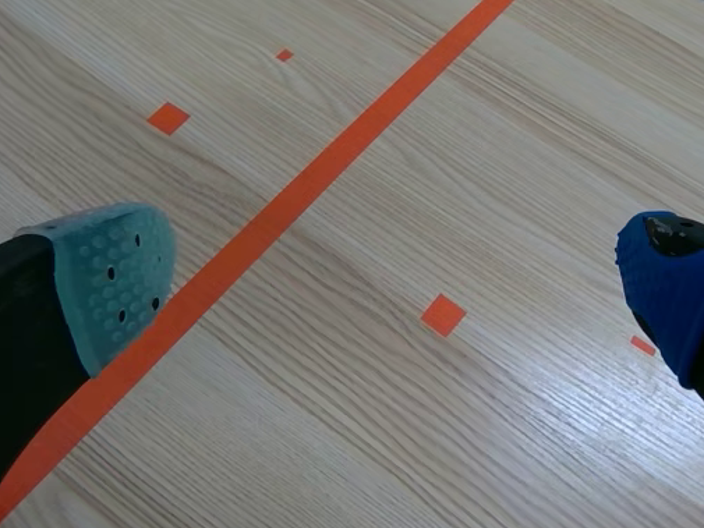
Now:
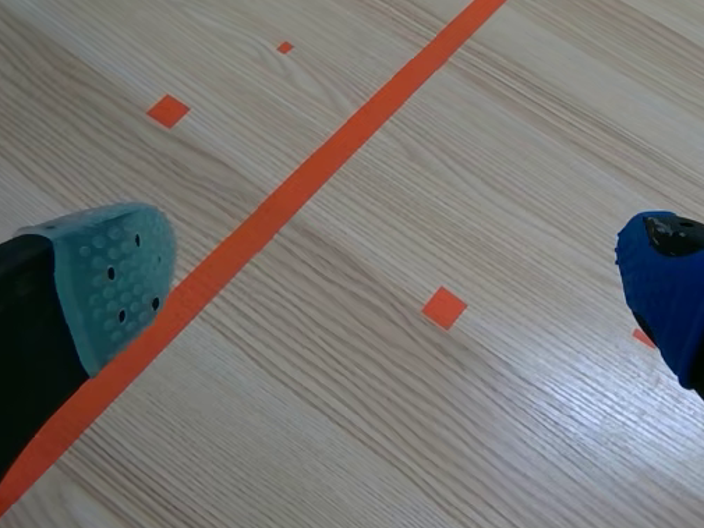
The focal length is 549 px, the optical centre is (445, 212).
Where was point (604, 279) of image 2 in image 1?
[602, 286]
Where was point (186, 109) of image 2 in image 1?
[185, 116]
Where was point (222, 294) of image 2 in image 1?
[221, 301]
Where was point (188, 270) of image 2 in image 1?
[187, 277]
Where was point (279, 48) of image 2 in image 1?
[278, 55]
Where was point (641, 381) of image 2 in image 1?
[640, 388]
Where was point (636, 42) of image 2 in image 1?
[633, 51]
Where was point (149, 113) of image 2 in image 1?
[150, 120]
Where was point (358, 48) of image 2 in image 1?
[358, 56]
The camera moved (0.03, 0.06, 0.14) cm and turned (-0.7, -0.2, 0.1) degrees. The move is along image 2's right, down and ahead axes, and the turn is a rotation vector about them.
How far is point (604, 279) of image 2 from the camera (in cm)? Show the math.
In image 1: (602, 286)
Lens distortion: small
With the camera's turn undone = (602, 286) rotated by (0.7, 0.2, -0.1) degrees = (604, 279)
Disparity in x = 604 − 604 = 0 px, too small to triangulate
Depth ≈ 33.6 cm
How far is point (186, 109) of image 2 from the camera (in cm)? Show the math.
In image 1: (185, 116)
Lens distortion: small
With the camera's turn undone = (185, 116) rotated by (0.7, 0.2, -0.1) degrees = (187, 110)
Disparity in x = 187 − 186 = 1 px, too small to triangulate
Depth ≈ 34.7 cm
